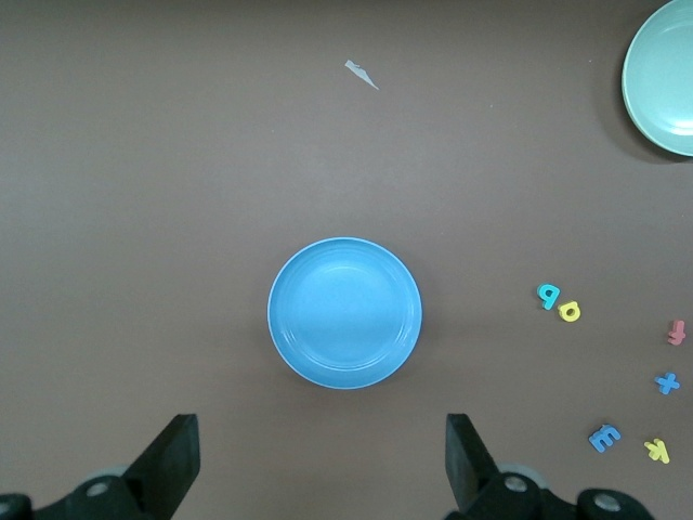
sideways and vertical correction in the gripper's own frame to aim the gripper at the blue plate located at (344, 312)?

Aligning the claw with the blue plate located at (344, 312) in gripper coordinates takes 0.003 m to the right and 0.036 m down.

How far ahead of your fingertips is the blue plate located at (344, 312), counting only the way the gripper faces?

The blue plate located at (344, 312) is 0.392 m ahead.

